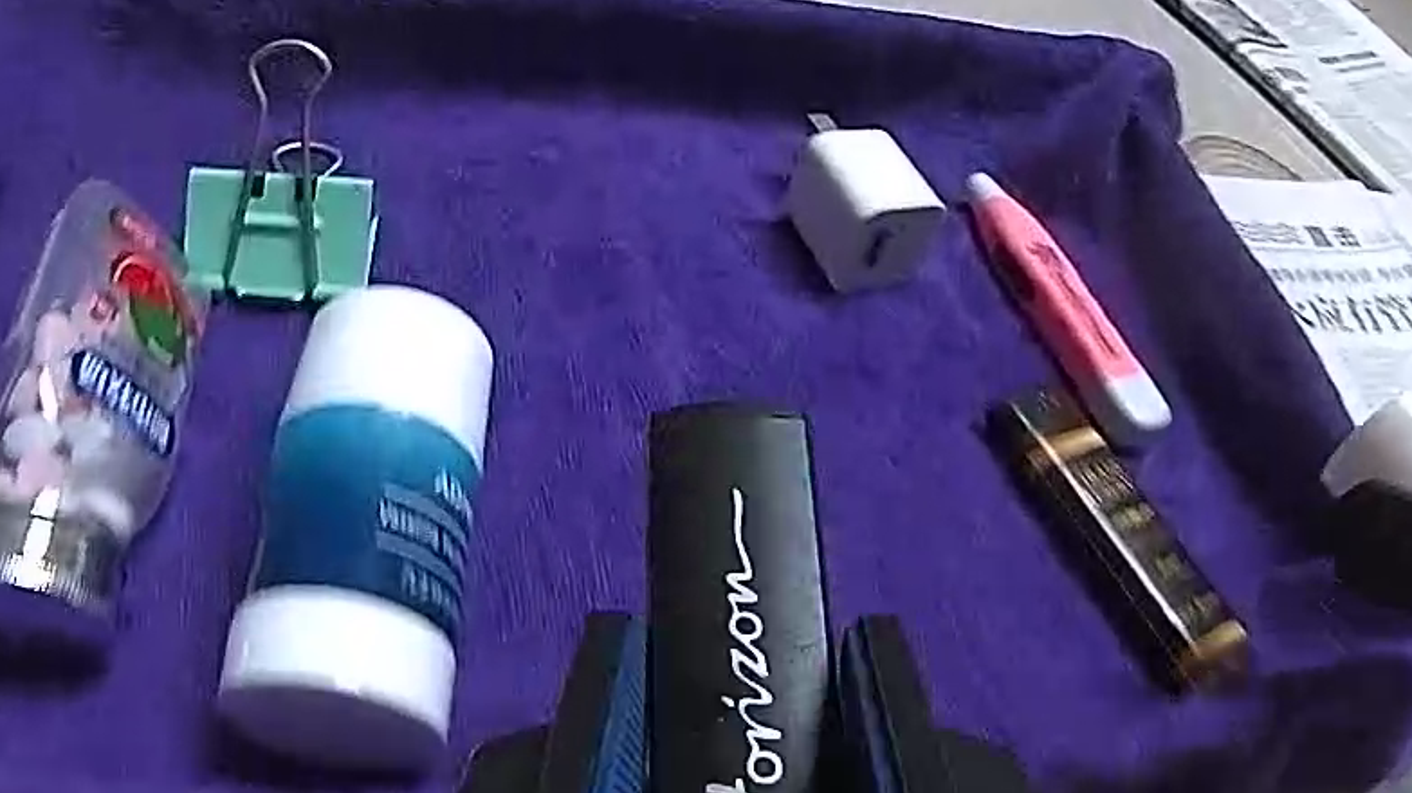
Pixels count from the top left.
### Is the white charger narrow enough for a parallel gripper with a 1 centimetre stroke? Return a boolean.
false

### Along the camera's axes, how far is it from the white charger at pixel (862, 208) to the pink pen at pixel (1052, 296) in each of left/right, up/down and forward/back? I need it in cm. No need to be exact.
right: 5 centimetres / down: 2 centimetres / forward: 2 centimetres

